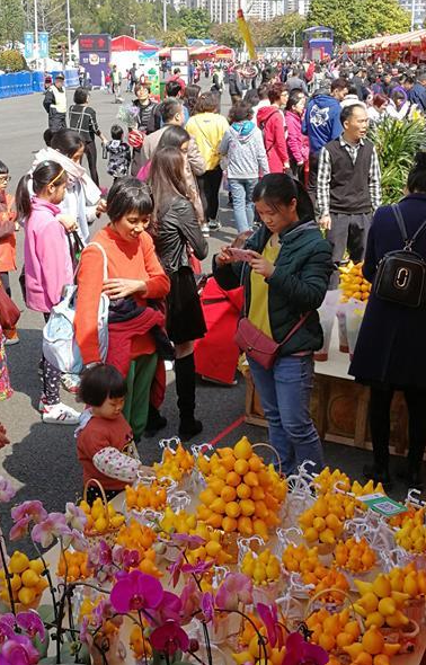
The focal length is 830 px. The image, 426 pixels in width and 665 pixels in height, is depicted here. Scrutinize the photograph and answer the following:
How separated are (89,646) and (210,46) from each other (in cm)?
7017

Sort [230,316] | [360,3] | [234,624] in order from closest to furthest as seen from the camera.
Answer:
[234,624] → [230,316] → [360,3]

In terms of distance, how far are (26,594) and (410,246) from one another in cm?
256

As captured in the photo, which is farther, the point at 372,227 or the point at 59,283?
the point at 59,283

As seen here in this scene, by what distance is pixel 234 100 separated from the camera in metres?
9.93

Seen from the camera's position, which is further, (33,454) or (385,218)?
(33,454)

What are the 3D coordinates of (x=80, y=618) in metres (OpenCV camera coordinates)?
(-0.35, 0.74, 2.19)

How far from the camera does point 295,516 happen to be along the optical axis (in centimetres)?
294

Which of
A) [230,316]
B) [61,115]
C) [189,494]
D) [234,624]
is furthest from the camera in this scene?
[61,115]

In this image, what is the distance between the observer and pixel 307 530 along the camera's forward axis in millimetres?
2761

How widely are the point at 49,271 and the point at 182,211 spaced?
929 mm

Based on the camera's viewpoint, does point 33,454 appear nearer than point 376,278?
No

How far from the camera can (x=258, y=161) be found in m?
8.50

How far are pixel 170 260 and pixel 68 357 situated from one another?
82cm

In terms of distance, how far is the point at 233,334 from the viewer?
5.88 meters

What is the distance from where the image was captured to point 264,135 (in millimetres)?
9378

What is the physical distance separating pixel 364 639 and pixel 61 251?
3331mm

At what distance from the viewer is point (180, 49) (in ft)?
154

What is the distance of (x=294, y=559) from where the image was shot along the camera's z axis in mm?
2575

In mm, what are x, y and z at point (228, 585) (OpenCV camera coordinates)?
(30, 504, 1675)

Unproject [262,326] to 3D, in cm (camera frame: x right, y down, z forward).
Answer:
(23, -3, 385)

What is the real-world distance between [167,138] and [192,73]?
40.7 meters

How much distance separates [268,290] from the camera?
3807 mm
